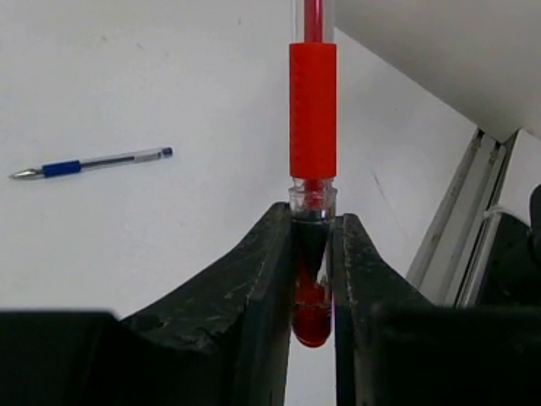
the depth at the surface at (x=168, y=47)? 25 in
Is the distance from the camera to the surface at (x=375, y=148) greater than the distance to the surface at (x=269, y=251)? Yes
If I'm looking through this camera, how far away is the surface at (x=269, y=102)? 25 in
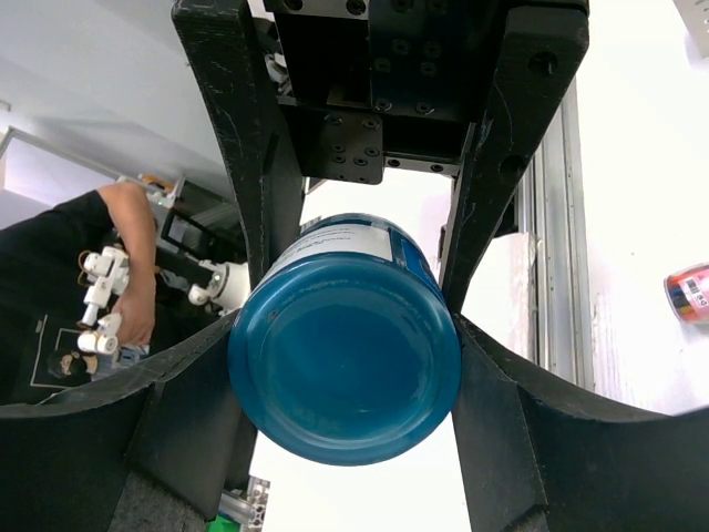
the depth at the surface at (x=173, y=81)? 98 in
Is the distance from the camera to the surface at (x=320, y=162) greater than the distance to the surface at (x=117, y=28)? No
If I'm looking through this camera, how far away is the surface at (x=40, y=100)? 91 in
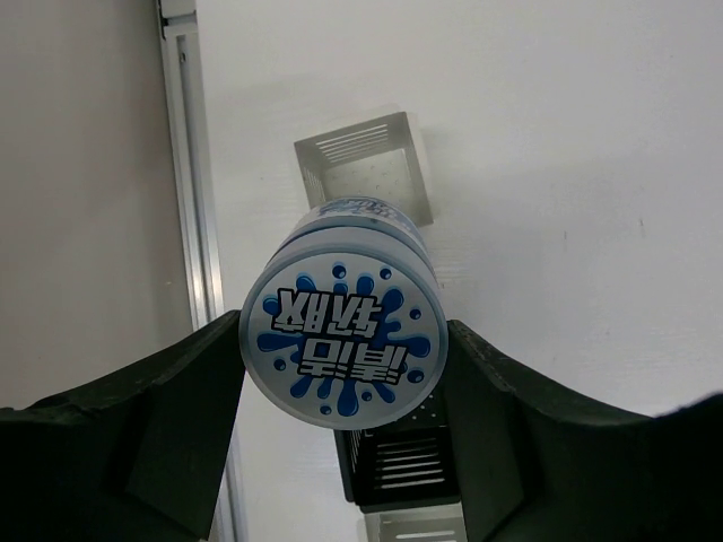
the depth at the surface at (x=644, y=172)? 15 in
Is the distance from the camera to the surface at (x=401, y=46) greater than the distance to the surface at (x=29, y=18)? Yes
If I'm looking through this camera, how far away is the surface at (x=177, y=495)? 4 in
